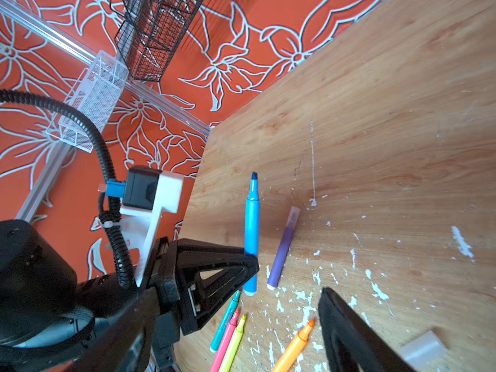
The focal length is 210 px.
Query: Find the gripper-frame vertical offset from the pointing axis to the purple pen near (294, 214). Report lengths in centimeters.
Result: Down by 12.5 cm
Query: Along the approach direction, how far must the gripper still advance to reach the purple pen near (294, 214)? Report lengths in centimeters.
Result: About 23.4 cm
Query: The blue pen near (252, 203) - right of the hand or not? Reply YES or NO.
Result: YES
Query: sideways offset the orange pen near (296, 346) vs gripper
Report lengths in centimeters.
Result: Right by 7.7 cm
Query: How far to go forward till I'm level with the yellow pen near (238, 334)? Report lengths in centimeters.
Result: About 14.7 cm
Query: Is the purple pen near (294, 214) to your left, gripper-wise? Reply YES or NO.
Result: NO
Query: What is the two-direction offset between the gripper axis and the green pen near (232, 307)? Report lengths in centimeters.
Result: Left by 0.9 cm, then down by 29.2 cm
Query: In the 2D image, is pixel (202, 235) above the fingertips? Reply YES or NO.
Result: YES
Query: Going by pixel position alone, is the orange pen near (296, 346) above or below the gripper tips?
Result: Below
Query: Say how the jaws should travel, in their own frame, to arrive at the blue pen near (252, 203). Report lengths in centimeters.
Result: Right by 1.6 cm, then down by 2.5 cm, then forward by 11.3 cm
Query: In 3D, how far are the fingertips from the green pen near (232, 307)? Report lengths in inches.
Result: About 13.7 in
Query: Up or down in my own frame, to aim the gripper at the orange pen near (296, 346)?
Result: Down
